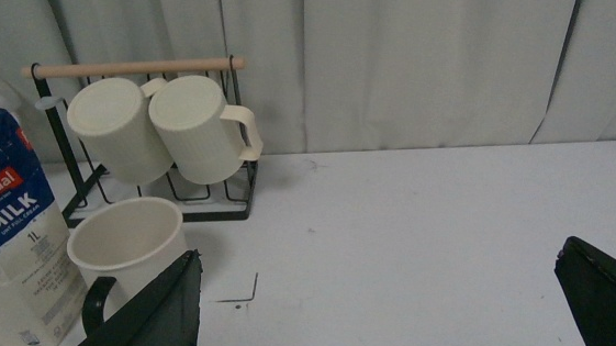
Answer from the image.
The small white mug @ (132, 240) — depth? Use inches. Its depth is about 16.9 in.
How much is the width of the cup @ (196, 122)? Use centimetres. Probably around 8.5 cm.
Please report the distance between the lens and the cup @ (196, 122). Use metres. Somewhere near 0.421 m.
